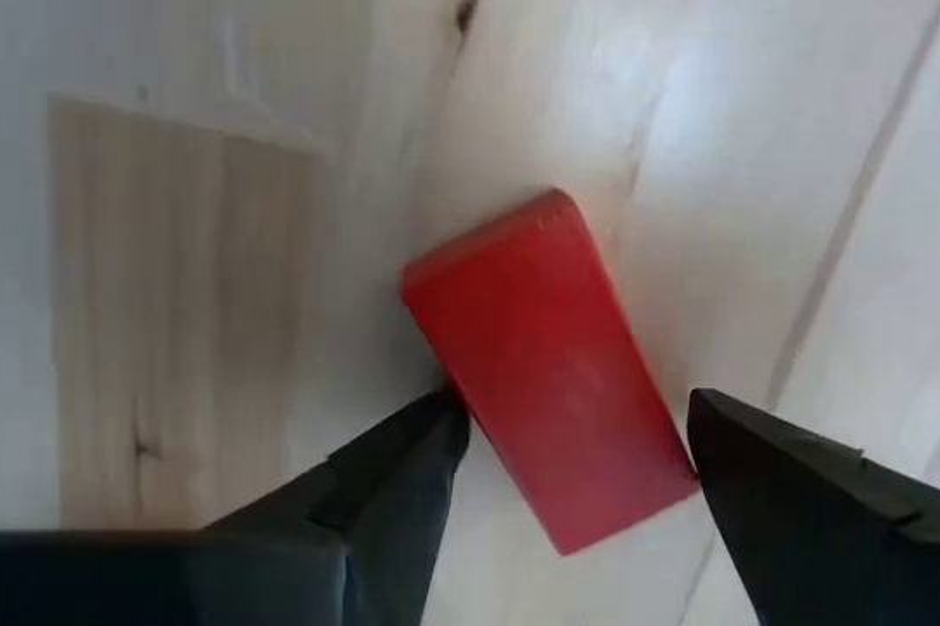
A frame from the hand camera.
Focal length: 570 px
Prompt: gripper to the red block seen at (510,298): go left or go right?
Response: left

